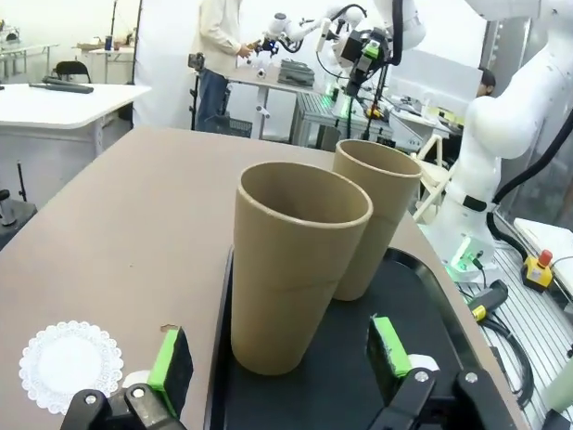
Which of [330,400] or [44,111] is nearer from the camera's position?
[330,400]

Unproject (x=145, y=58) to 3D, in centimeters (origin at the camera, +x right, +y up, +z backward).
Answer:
(-124.1, 137.6, -255.4)

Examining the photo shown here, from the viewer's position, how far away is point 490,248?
704 millimetres

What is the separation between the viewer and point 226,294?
0.322 meters

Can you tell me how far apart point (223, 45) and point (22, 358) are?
209.6 cm

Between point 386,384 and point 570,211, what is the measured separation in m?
3.176

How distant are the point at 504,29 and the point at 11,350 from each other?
4563mm

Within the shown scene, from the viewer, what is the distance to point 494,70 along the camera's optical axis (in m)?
3.167

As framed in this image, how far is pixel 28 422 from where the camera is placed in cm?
16.1

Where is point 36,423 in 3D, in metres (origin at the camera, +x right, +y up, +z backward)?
(-0.187, -0.156, -0.163)

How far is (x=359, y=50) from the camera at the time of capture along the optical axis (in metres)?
0.604

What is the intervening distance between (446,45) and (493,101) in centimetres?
285.7

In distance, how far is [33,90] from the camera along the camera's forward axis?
40.60 inches

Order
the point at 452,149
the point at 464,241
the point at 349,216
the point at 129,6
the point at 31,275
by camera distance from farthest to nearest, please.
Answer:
the point at 129,6 → the point at 452,149 → the point at 464,241 → the point at 31,275 → the point at 349,216

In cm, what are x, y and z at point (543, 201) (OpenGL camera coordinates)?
(243.7, 13.9, -251.3)

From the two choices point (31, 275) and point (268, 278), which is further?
point (31, 275)

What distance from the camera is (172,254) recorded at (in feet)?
1.229

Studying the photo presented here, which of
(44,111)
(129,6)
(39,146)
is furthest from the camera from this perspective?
(129,6)

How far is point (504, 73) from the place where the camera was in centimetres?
298.1

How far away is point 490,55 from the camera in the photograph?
126.25 inches

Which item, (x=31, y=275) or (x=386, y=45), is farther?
(x=386, y=45)

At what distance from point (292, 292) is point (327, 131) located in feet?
7.061

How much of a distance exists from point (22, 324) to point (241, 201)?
0.252 m
